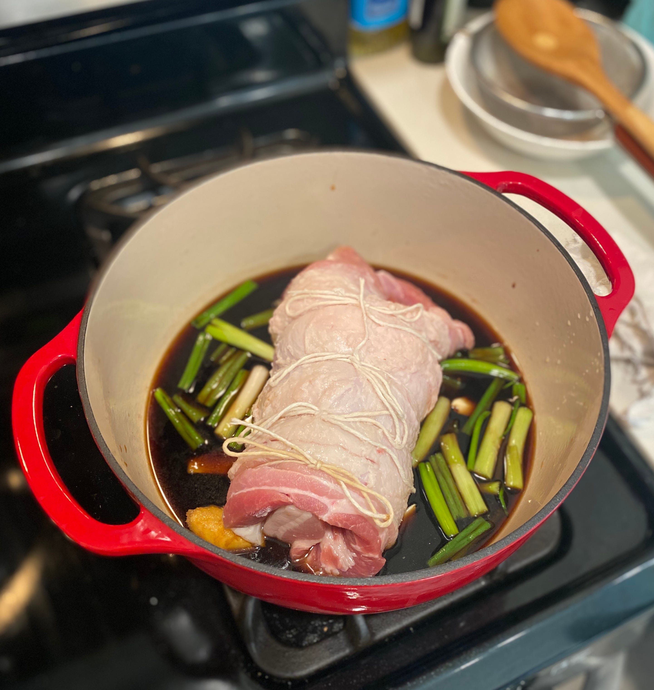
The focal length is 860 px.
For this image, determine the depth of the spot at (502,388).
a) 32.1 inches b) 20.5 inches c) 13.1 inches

b

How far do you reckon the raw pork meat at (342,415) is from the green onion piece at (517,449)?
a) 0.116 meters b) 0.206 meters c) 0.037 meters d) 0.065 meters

a

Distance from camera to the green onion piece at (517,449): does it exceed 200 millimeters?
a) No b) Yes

b

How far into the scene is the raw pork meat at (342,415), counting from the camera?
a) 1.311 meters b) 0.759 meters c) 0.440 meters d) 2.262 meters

c

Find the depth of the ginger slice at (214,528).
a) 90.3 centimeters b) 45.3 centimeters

b

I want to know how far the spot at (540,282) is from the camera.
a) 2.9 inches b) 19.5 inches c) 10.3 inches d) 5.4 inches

b

